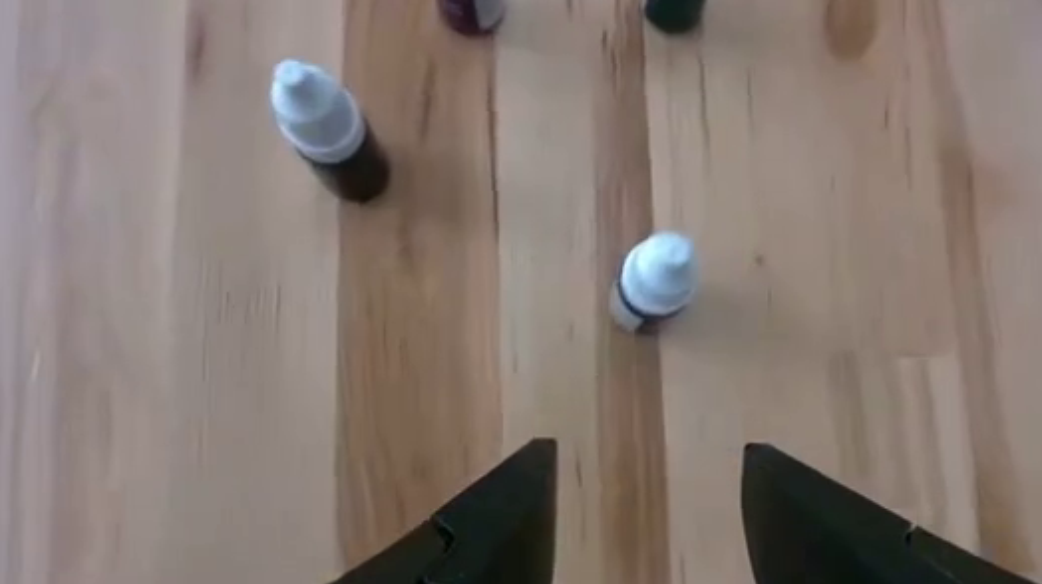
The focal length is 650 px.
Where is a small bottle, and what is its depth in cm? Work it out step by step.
Location: (323, 122)
Endpoints: (299, 154), (357, 105)
Size in pixels = sqrt((357 - 299)**2 + (154 - 105)**2) = 76 px
Physical size ~ 1.8 cm
Distance = focal length * physical size / size in pixels = 650 * 1.8 / 76 = 15.4 cm
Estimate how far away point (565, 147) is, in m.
0.186
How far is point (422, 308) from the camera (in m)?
0.176
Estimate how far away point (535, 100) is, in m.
0.187
